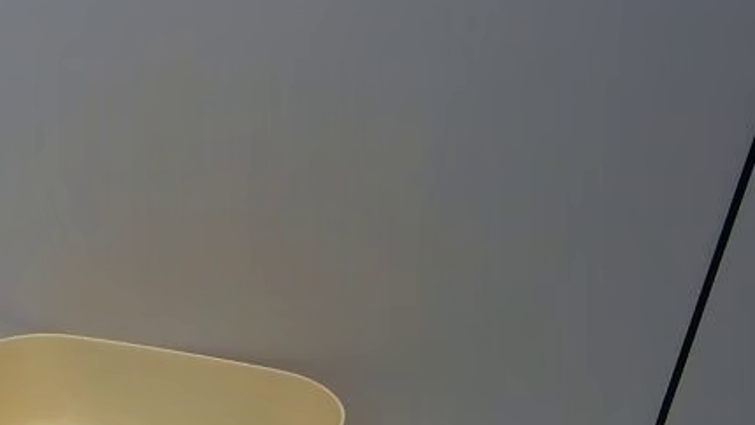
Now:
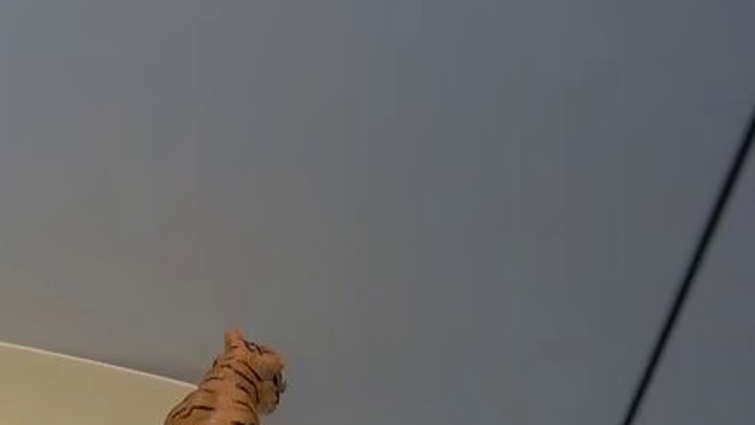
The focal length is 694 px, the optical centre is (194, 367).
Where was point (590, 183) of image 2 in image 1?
[628, 182]
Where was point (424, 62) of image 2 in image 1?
[484, 89]
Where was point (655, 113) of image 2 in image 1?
[680, 122]
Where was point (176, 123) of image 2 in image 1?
[275, 146]
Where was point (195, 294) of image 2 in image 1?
[287, 291]
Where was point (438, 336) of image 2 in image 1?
[501, 320]
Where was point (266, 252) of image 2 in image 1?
[350, 252]
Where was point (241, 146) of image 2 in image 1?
[330, 163]
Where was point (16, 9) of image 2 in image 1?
[144, 59]
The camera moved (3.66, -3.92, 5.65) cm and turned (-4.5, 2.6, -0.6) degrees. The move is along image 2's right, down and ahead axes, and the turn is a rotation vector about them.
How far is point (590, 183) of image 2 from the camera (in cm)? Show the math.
Match in image 1: (628, 182)
Lens distortion: small
Without the rotation = (628, 182) rotated by (4.5, -2.6, 0.6) degrees = (597, 133)
Disparity in y = 133 - 183 = -50 px
Pixels from centre = 133 - 367 = -234 px
Depth = (focal length * move down - pixels from centre * move ahead) / disparity = (694 * (-3.92) - (-234) * 5.65) / (-50) = (-2720.48 - (-1322.1)) / (-50) = -1398.38 / (-50) = 28.0 cm
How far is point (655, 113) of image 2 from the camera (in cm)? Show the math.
Match in image 1: (680, 122)
Lens distortion: small
Without the rotation = (680, 122) rotated by (4.5, -2.6, 0.6) degrees = (651, 72)
Disparity in y = 72 - 113 = -41 px
Pixels from centre = 72 - 367 = -295 px
Depth = (focal length * move down - pixels from centre * move ahead) / disparity = (694 * (-3.92) - (-295) * 5.65) / (-41) = (-2720.48 - (-1666.75)) / (-41) = -1053.73 / (-41) = 25.7 cm
